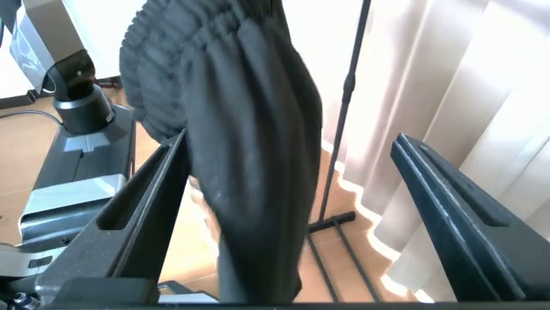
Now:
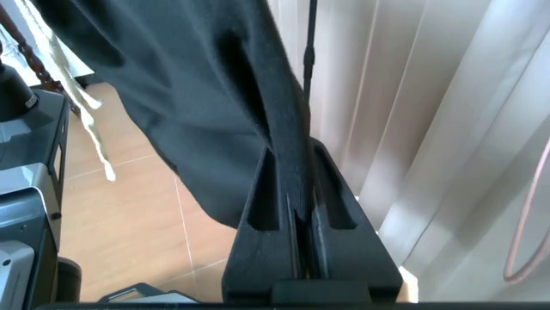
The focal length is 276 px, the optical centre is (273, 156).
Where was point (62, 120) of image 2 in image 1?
[133, 134]
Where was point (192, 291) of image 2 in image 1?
[214, 292]
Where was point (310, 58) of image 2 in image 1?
[350, 85]
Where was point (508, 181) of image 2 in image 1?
[540, 219]
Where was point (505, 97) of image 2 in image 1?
[544, 139]
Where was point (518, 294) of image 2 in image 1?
out of view
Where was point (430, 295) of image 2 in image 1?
out of view
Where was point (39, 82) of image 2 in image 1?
hidden
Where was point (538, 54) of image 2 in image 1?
out of view
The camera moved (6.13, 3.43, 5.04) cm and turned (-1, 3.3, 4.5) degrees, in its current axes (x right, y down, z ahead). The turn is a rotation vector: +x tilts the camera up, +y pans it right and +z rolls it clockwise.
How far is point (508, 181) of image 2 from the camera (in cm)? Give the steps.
Match in image 1: (540, 219)
Lens distortion: too large to triangulate
Depth by eye ≈ 65.7 cm
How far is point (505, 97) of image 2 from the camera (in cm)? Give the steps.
Match in image 1: (544, 139)
Lens distortion: small
Corrected for the turn = (544, 139) rotated by (1, -3.3, -4.5) degrees = (513, 116)
Shift in y = 116 - 97 = 19 px
Pixels from centre = 116 - 156 = -40 px
Depth = (focal length * move down - pixels from centre * move ahead) / shift = (276 * 3.43 - (-40) * 5.04) / 19 = (946.68 - (-201.6)) / 19 = 1148.28 / 19 = 60.4 cm
